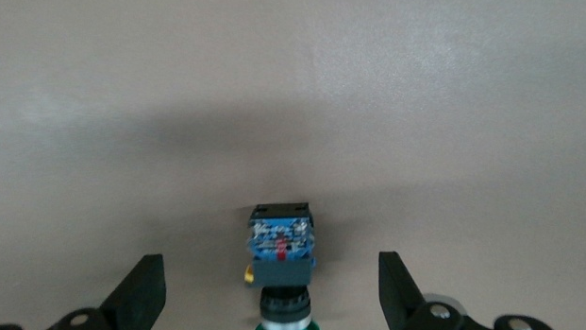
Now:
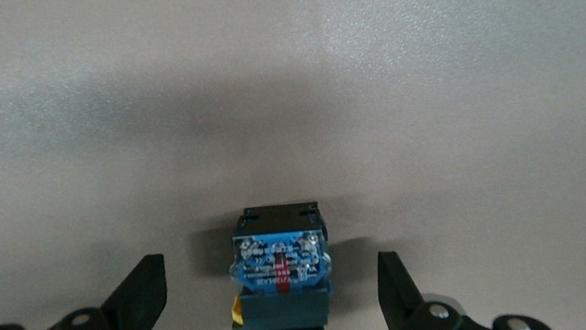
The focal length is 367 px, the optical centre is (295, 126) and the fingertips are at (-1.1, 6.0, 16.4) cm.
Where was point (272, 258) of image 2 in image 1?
[275, 235]
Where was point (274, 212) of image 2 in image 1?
[277, 207]
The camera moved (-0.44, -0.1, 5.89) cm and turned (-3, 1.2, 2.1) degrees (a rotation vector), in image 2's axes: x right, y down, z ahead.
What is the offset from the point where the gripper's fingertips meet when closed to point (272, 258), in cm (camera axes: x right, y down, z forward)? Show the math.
Same point in image 1: (275, 235)
Lens distortion: small
Without the rotation = (275, 235) rotated by (3, -1.2, -2.1) degrees = (271, 215)
Shift in y = 215 − 258 = -43 px
Pixels from centre = 215 − 126 = 89 px
Depth = (focal length × move down − pixels from centre × move ahead) ÷ shift = (367 × (-0.1) − 89 × 5.89) ÷ (-43) = (-36.7 − 524.21) ÷ (-43) = -560.91 ÷ (-43) = 13.0 cm
Right of the camera = (x − centre x) × depth ÷ focal length = (272 − 295) × 13.0 ÷ 367 = -0.8 cm
Down from the camera = (y − centre y) × depth ÷ focal length = (258 − 126) × 13.0 ÷ 367 = 4.7 cm
Offset = (right, down, depth) − fingertips = (-0.8, 4.7, 13.0) − (-1.1, 6.0, 16.4) = (0.3, -1.3, -3.4) cm
Would the fingertips close on that exact spot? maybe
